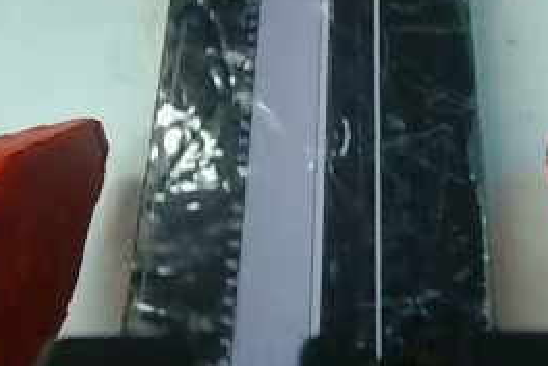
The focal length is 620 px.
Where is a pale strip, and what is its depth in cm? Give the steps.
Location: (283, 134)
Opposite edges: (249, 149), (325, 155)
Apparent span = sqrt((325 - 249)**2 + (155 - 149)**2) = 76 px
True span ~ 1.3 cm
Depth = focal length * true span / apparent span = 620 * 1.3 / 76 = 10.6 cm
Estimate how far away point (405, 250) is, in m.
0.097
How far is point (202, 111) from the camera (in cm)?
10.7
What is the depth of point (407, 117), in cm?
10.4
